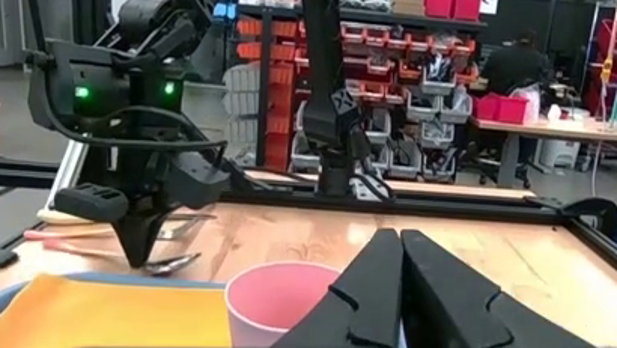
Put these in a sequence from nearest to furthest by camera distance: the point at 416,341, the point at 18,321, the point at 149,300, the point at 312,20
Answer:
the point at 416,341, the point at 18,321, the point at 149,300, the point at 312,20

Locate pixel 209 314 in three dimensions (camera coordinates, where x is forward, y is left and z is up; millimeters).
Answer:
(429, 84, -120)

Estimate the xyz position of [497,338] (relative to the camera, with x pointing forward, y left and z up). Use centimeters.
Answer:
(5.7, -2.3, -2.0)

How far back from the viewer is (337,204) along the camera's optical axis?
724 millimetres

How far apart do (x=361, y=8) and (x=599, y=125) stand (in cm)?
123.4

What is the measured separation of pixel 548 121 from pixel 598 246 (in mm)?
1700

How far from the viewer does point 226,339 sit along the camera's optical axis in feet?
1.331

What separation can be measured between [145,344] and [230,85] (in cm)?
227.8

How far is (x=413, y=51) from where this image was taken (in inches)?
81.68

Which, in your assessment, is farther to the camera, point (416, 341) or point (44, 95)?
point (44, 95)

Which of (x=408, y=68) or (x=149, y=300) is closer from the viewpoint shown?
(x=149, y=300)

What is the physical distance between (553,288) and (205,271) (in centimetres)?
38.1

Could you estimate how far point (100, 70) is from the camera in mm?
428

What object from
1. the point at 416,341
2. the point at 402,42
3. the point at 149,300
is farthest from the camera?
the point at 402,42

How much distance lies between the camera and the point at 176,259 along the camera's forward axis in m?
0.528

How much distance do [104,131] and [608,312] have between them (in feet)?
1.720

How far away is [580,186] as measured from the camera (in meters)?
3.242

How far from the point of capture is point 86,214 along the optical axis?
426 mm

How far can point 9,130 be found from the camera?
3707 millimetres

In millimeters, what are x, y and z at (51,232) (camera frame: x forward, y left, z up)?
(583, 293, -67)

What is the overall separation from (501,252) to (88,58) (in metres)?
0.512

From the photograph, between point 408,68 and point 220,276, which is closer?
point 220,276

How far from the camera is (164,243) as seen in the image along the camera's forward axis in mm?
579
